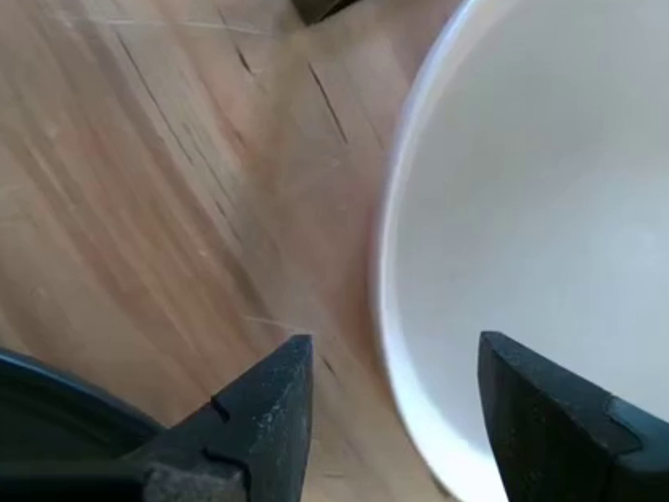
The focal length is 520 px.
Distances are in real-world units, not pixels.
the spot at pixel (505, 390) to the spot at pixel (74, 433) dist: 9.5 cm
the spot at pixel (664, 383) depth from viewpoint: 18.2 cm
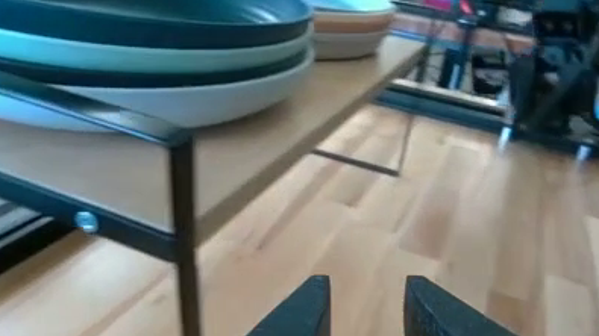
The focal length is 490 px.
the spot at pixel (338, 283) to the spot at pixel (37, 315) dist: 20.3 cm
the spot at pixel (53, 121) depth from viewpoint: 19.3 cm
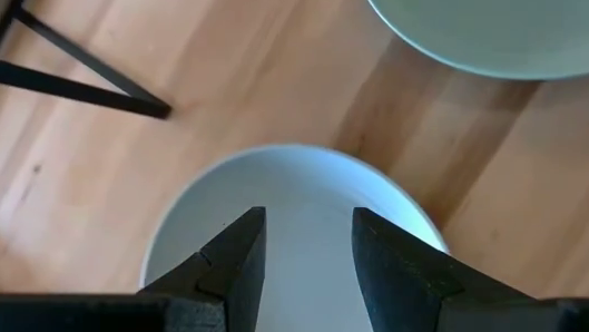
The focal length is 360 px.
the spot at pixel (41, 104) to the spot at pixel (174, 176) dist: 15.4 cm
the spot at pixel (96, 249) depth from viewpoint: 28.0 cm
